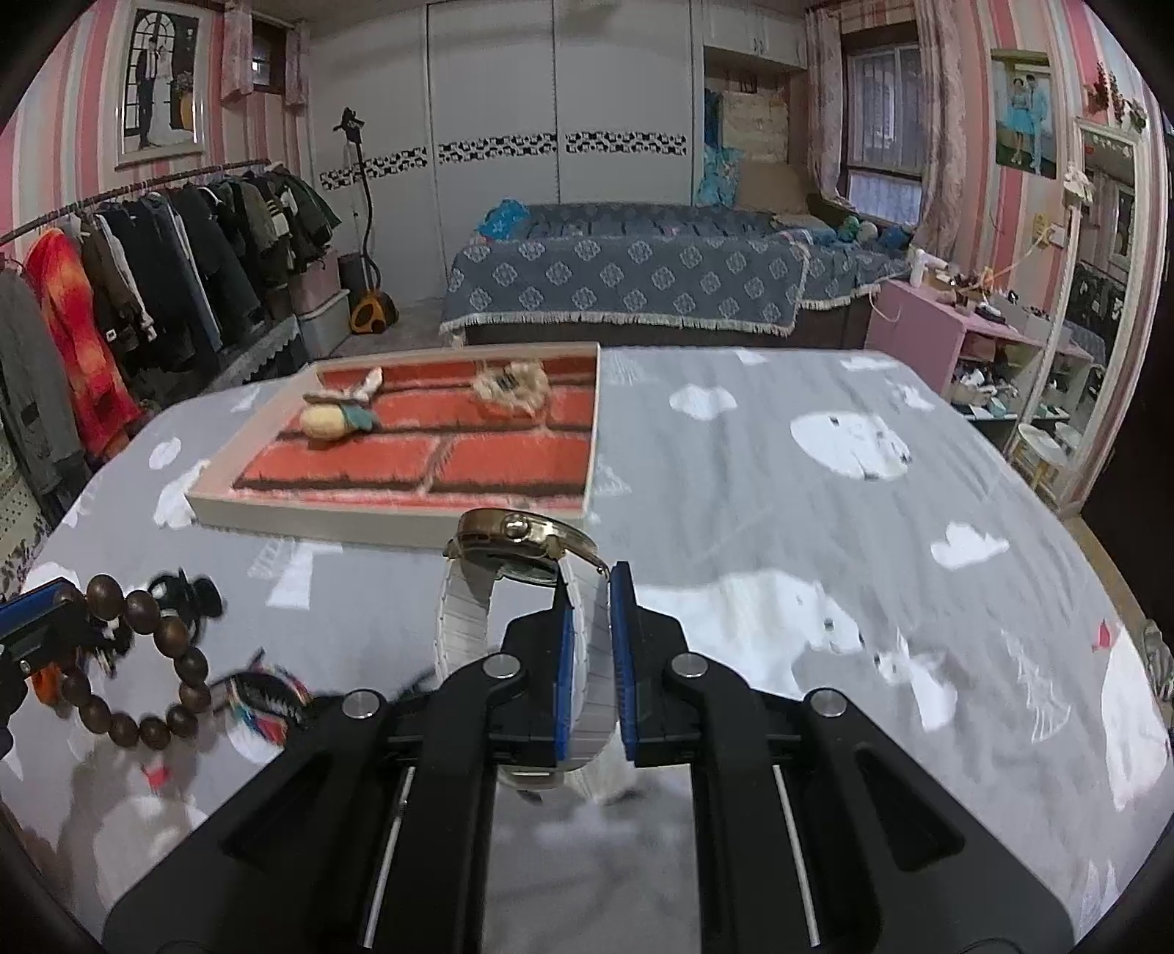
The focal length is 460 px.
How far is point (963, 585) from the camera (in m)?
0.202
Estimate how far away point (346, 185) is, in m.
2.643
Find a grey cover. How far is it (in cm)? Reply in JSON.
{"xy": [682, 266], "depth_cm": 144.0}
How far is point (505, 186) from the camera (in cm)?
286.3
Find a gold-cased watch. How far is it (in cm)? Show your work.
Pixel: (523, 544)
Opposite edges: (456, 533), (604, 562)
Size in the image = √((604 − 456)² + (562 − 533)²) = 151 px
Real size ≈ 4.1 cm
Depth = focal length × real size / size in the image = 460 × 4.1 / 151 = 12.5 cm
